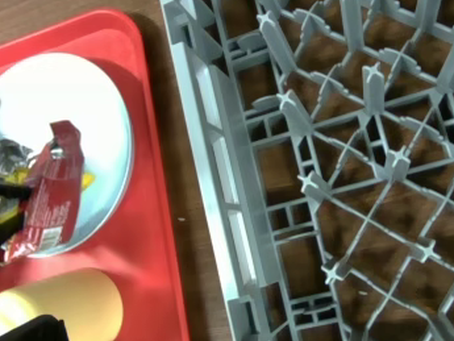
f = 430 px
From the hand's current position, the candy wrappers are to the left.
To be level with the candy wrappers, the gripper must still advance 0.22 meters.
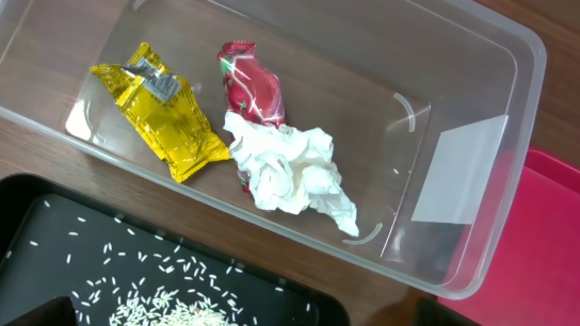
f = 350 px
From the hand's current position, the white tissue is to the right.
To be level with the tub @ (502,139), the gripper must still advance 0.15 meters.
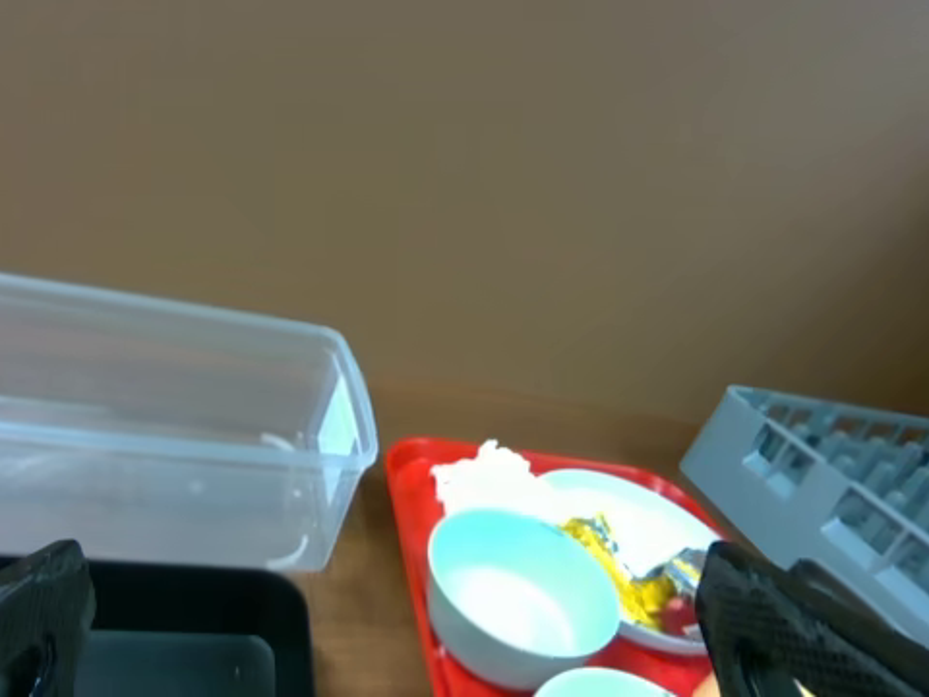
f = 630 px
From the hand's current position, the bowl @ (515,589) is to the right.
To be level with the bowl @ (515,589), the gripper must still advance 0.24 meters.
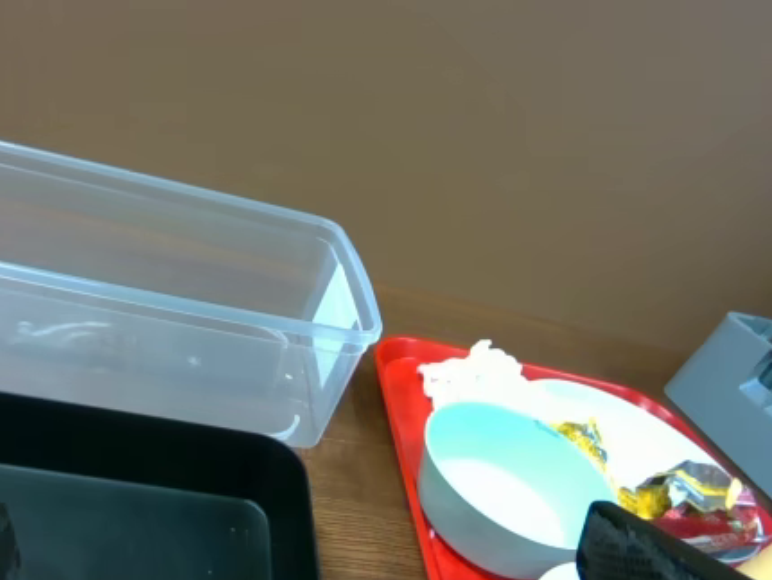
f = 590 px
From the hand's current position, the red tray @ (419,467) is to the right.
To be level with the red tray @ (419,467), the gripper must still advance 0.21 meters.
